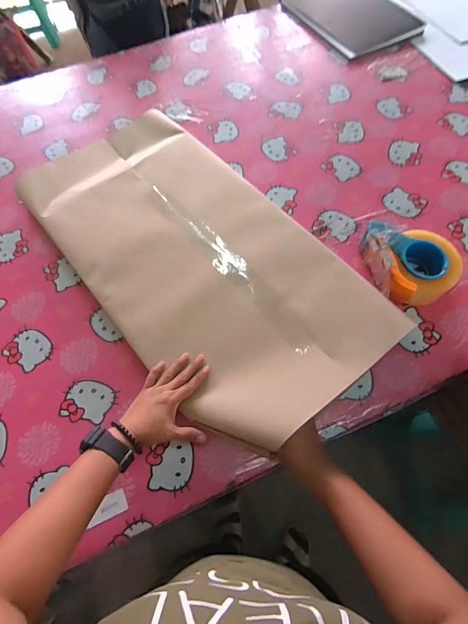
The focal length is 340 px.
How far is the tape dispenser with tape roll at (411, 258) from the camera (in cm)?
62.6
